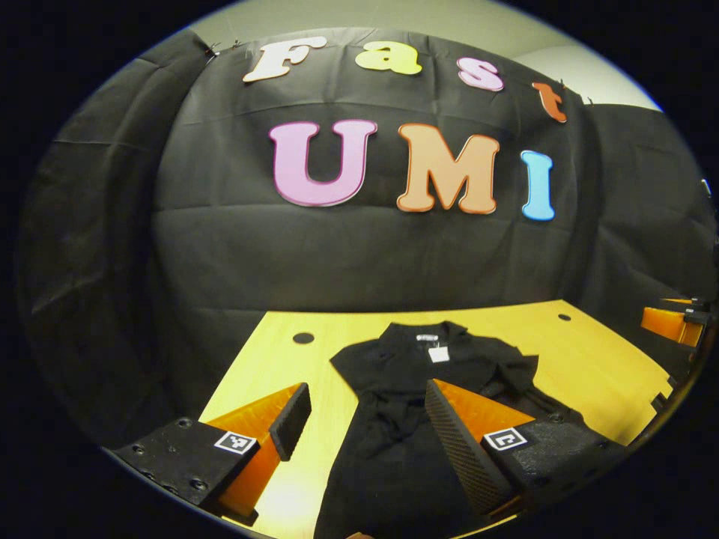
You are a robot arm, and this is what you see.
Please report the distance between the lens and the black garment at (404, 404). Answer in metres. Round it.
about 0.27 m

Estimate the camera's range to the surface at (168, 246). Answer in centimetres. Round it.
about 59 cm

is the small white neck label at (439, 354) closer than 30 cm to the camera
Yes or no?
no

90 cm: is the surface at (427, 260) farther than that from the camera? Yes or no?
no

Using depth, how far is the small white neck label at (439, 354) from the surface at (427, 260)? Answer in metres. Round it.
about 0.36 m

